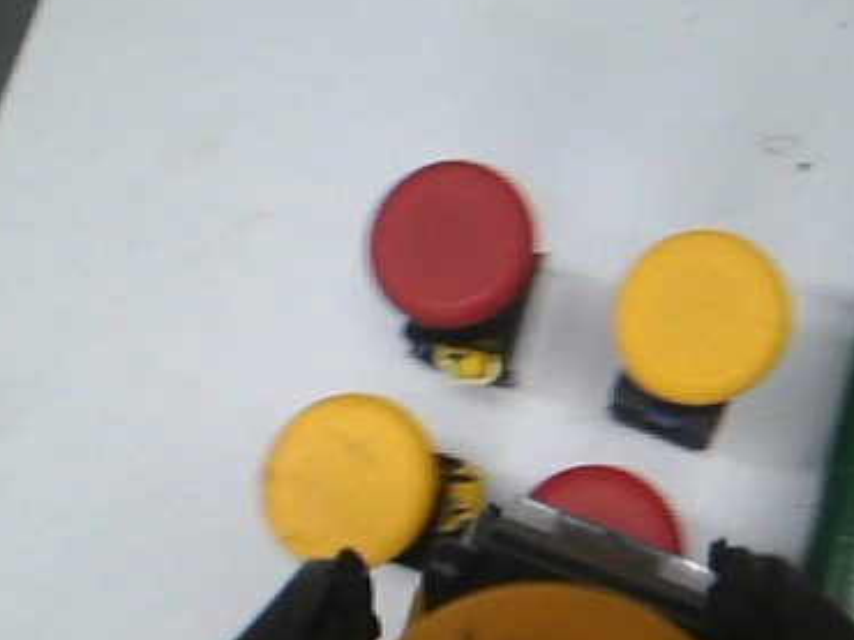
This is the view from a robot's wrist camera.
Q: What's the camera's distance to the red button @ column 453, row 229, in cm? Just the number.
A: 25.0
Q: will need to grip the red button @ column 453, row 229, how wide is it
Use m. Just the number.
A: 0.036
